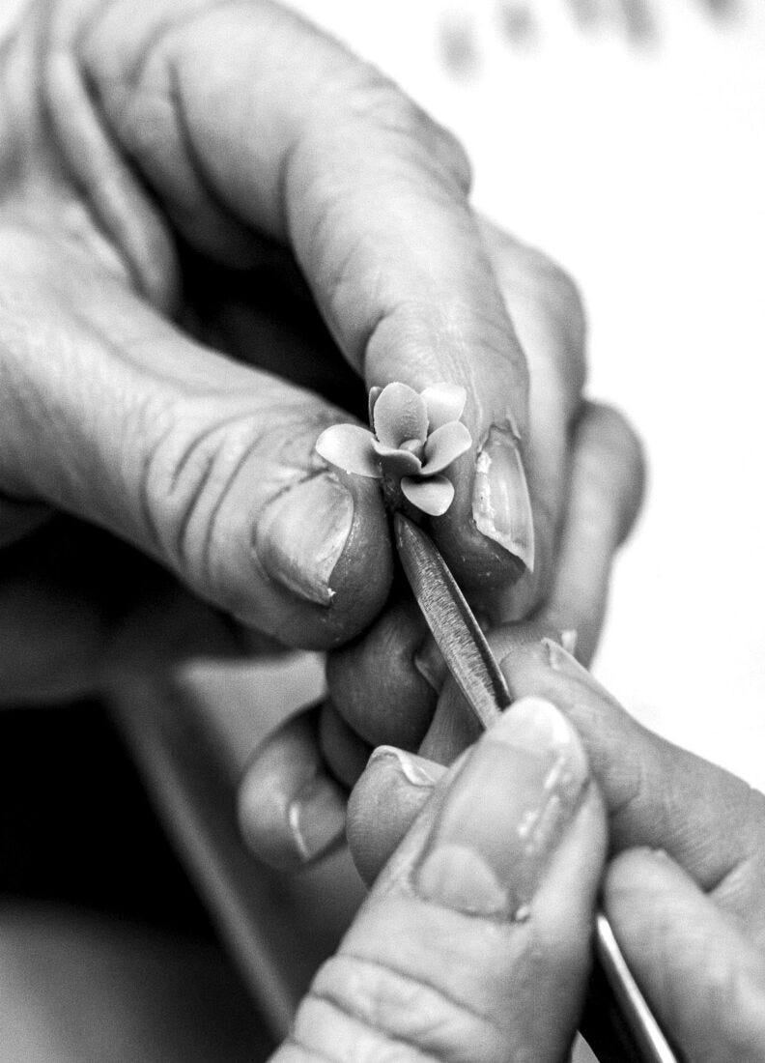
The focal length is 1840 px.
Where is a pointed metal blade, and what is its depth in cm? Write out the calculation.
Location: (450, 620)
Edges: (397, 512), (495, 719)
Apparent size = sqrt((495 - 397)^2 + (719 - 512)^2) = 229 px
Real size ≈ 2.2 cm
Depth = focal length * real size / apparent size = 1840 * 2.2 / 229 = 17.7 cm
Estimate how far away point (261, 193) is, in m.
0.233
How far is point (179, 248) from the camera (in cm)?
26.1
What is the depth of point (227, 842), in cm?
26.3
